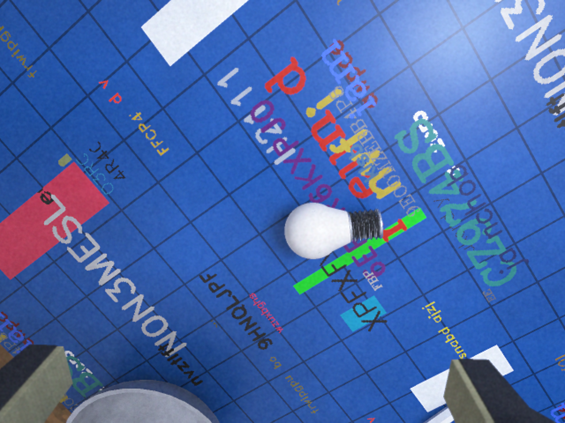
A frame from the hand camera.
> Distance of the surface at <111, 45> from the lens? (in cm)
~18.8 cm.
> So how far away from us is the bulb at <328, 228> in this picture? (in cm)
~18.2 cm.
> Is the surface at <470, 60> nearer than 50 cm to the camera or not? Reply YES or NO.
YES.
